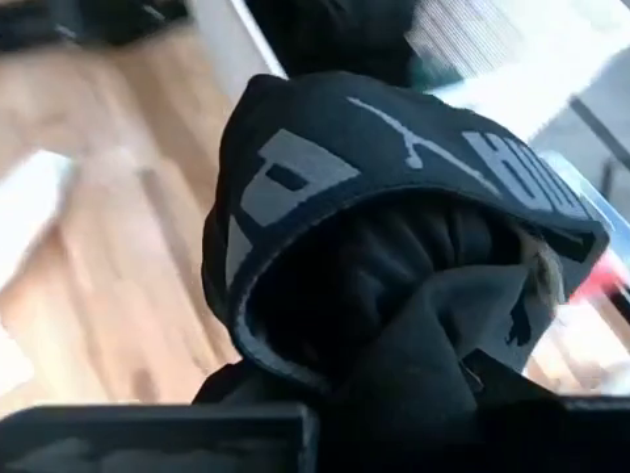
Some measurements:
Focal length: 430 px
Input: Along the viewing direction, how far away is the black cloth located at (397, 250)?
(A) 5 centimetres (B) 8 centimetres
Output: (B)
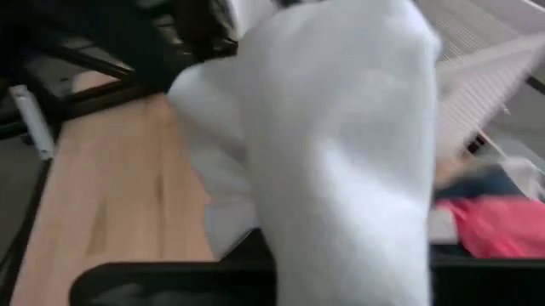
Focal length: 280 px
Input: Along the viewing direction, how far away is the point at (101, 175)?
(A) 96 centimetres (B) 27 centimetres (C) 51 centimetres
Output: (C)
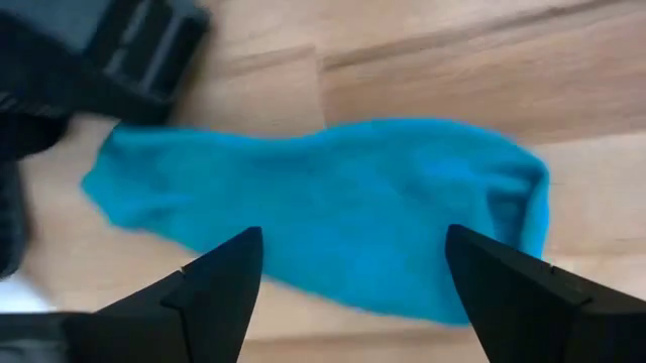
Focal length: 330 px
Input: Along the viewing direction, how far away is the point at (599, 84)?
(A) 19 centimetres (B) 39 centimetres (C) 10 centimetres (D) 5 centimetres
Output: (C)
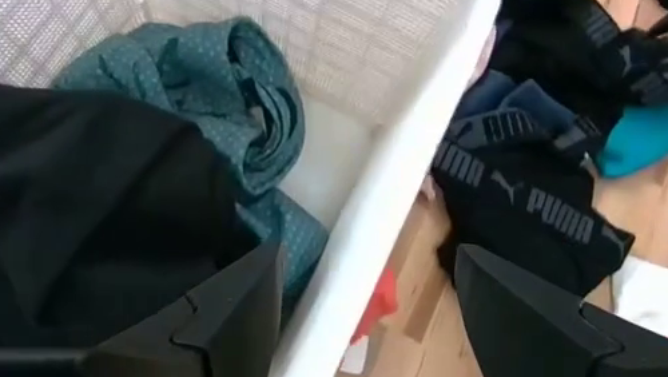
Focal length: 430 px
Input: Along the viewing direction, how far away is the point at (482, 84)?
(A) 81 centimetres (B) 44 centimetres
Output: (B)
